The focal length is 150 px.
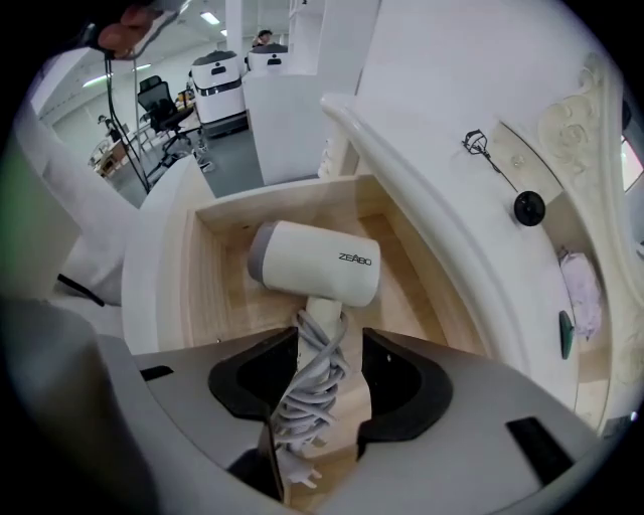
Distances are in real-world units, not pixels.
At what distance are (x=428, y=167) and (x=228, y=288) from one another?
0.225 metres

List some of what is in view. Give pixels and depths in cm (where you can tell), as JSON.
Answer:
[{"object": "white hair dryer", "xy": [317, 265], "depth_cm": 12.5}, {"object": "open wooden drawer", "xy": [216, 273]}]

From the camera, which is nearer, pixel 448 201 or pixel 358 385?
pixel 448 201

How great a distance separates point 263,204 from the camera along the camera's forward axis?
0.492ft

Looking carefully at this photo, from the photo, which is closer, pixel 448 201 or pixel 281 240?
pixel 448 201

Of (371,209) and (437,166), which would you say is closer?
(437,166)

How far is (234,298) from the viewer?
0.511ft

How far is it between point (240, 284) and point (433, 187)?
7.92 inches

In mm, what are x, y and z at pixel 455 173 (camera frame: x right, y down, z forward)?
(109, -69, 95)

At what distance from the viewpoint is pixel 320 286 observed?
127 millimetres

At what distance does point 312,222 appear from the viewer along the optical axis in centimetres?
20.1

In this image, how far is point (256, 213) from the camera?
15.5cm

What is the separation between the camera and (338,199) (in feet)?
0.592

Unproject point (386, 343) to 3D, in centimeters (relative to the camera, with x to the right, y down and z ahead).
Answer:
(3.3, 4.7, 7.1)

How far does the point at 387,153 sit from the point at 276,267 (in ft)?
0.408

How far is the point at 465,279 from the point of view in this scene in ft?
0.221

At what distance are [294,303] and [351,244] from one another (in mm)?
90

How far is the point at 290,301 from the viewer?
0.164 metres
